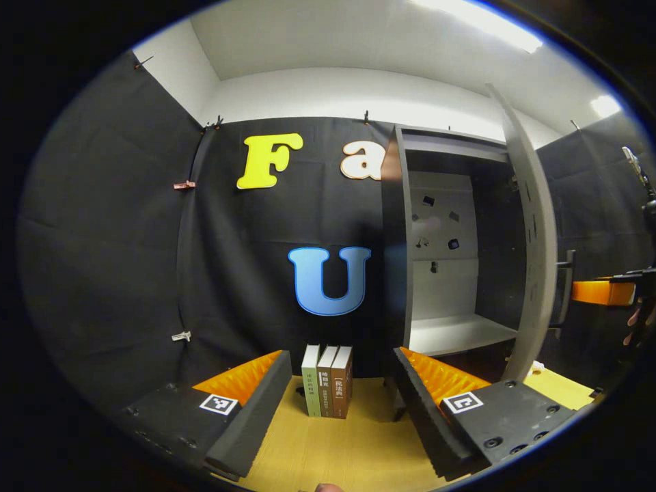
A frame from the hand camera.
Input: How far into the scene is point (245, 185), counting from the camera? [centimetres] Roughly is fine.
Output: 86 centimetres
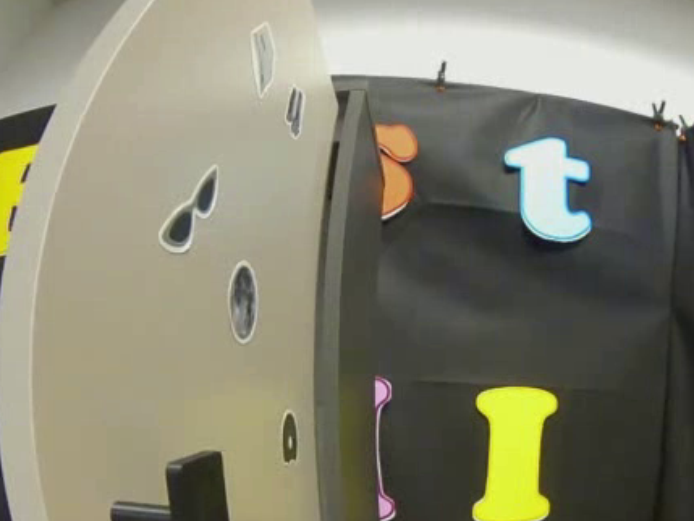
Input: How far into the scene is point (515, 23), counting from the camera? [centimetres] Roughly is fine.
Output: 116 centimetres
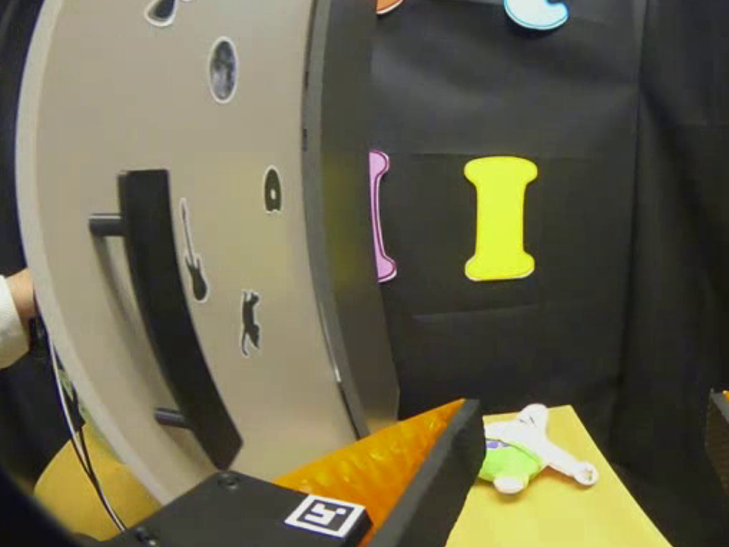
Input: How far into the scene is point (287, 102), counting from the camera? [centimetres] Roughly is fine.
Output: 38 centimetres
